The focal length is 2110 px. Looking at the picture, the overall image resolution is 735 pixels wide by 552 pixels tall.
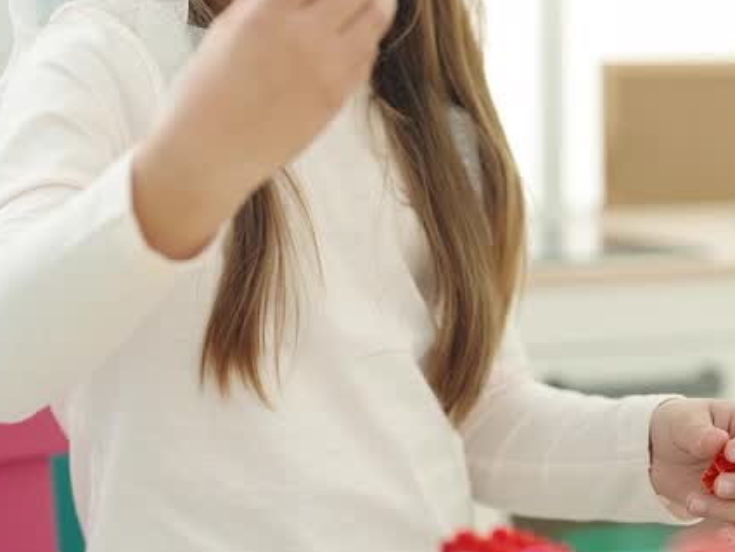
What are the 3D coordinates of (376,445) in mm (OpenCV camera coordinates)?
(5, 93, 1169)

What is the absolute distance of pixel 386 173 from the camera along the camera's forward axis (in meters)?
1.25

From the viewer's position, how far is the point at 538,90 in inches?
120

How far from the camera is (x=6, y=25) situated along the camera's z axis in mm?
1928

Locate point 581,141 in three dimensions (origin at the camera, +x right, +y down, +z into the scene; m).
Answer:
(0.31, -0.20, 3.09)

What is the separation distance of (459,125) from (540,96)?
176 cm

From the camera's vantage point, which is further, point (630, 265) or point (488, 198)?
point (630, 265)

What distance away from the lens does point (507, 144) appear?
129 centimetres

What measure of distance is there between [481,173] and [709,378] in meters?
1.22

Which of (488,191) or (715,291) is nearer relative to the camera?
(488,191)

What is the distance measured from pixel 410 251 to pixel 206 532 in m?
0.23

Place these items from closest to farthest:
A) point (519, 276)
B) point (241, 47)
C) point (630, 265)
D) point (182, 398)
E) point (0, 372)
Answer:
point (241, 47), point (0, 372), point (182, 398), point (519, 276), point (630, 265)

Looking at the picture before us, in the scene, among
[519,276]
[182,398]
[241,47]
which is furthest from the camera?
[519,276]

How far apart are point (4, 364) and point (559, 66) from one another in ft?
7.19

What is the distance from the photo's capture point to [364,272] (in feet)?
3.97

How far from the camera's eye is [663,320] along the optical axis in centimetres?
244

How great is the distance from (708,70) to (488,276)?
75.6 inches

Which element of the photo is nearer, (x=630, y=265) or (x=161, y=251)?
(x=161, y=251)

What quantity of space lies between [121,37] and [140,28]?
3cm

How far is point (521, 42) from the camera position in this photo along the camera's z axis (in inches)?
120

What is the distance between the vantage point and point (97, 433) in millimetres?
1142

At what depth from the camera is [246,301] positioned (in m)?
1.13

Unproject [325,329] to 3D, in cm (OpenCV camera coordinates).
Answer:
(-2, 3, 117)
